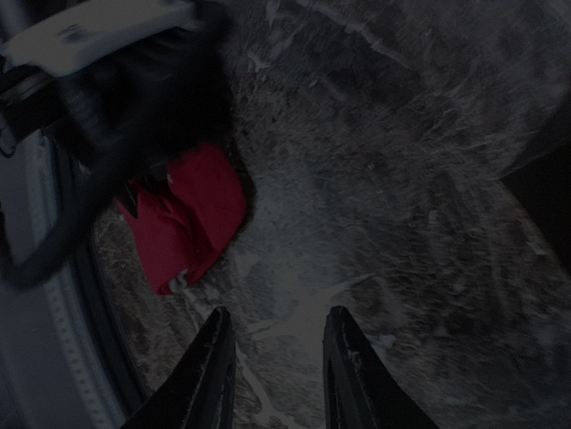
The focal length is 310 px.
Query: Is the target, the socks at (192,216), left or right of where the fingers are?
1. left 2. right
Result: 1.
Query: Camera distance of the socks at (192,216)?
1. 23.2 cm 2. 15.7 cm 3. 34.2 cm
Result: 2.
